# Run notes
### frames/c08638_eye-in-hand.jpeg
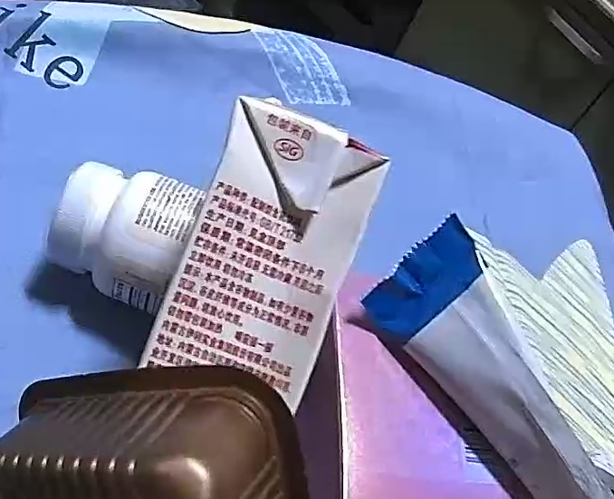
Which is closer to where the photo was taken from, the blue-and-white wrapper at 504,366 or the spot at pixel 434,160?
the blue-and-white wrapper at 504,366
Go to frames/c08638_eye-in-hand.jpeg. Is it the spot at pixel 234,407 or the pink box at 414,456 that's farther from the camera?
the pink box at 414,456
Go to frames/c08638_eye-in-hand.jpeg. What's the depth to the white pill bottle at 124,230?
16.6 cm
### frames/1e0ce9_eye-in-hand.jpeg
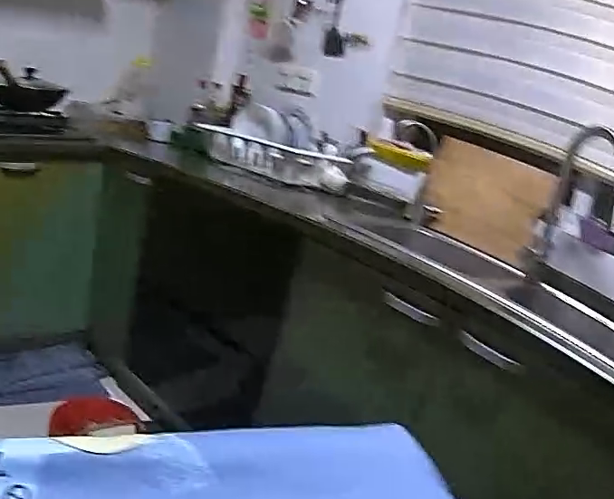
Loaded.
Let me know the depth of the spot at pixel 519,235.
143.8 cm
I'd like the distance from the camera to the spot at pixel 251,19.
211.2 cm
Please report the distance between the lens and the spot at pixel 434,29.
172.1 cm
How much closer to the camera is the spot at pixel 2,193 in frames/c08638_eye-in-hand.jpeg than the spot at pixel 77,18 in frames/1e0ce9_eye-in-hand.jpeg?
185.7 cm
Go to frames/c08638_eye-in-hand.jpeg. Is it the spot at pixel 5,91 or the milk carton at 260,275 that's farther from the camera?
the spot at pixel 5,91
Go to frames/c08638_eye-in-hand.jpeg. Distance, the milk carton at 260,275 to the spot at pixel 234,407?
3.9 cm
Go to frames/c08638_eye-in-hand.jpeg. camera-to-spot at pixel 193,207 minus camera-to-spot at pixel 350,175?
5.0 cm
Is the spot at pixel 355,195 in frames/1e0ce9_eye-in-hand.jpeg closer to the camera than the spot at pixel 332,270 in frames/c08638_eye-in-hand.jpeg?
no
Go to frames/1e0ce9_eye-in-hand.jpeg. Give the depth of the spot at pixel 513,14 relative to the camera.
153.8 cm
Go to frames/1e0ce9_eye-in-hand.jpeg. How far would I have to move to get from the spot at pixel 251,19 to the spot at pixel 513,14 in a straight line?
103.1 cm
